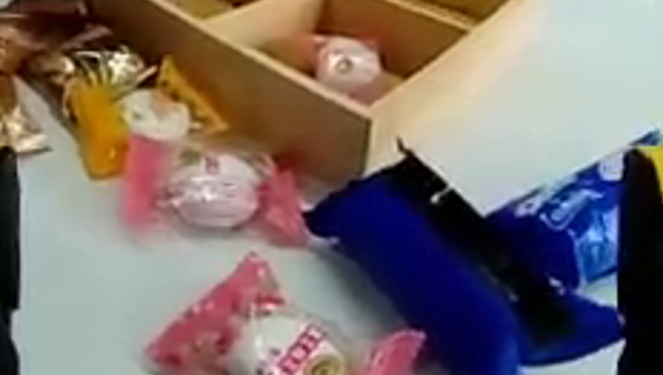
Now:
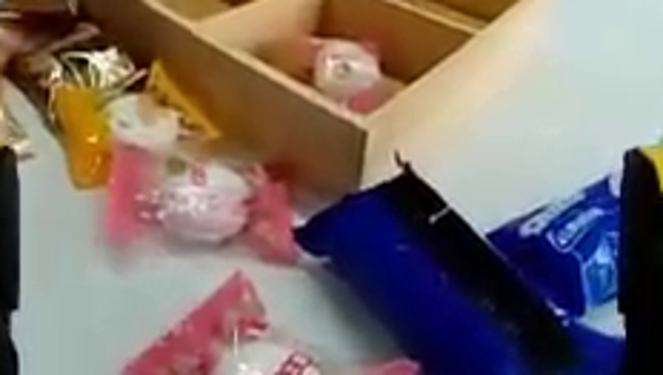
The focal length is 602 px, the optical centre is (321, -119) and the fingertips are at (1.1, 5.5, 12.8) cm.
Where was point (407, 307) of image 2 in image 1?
[413, 283]
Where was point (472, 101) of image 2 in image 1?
[470, 93]
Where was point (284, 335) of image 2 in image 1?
[298, 310]
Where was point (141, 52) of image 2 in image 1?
[150, 50]
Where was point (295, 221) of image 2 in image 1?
[304, 207]
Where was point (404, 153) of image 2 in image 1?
[406, 140]
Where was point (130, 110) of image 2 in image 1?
[143, 103]
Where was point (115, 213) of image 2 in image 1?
[132, 201]
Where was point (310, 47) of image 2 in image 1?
[312, 44]
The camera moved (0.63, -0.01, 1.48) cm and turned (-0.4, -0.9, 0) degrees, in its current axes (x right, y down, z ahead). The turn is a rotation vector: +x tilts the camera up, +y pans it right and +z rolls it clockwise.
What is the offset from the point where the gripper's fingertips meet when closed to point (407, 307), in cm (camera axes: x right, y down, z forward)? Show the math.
Same point in image 1: (413, 283)
Lens distortion: too large to triangulate
Depth by eye ≈ 14.3 cm
Right of the camera ≈ 2.5 cm
Down from the camera ≈ 12.5 cm
Offset = (right, down, depth) - fingertips = (2.5, 12.5, 14.3) - (1.1, 5.5, 12.8) = (1.4, 7.0, 1.5) cm
Would closing now pinch that exact spot? no
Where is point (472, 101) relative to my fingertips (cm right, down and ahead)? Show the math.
Same point in image 1: (470, 93)
Lens distortion: too large to triangulate
Depth by eye ≈ 29.3 cm
Right of the camera ≈ 7.9 cm
Down from the camera ≈ 11.5 cm
Offset = (right, down, depth) - fingertips = (7.9, 11.5, 29.3) - (1.1, 5.5, 12.8) = (6.8, 6.0, 16.5) cm
Would closing now pinch that exact spot? no
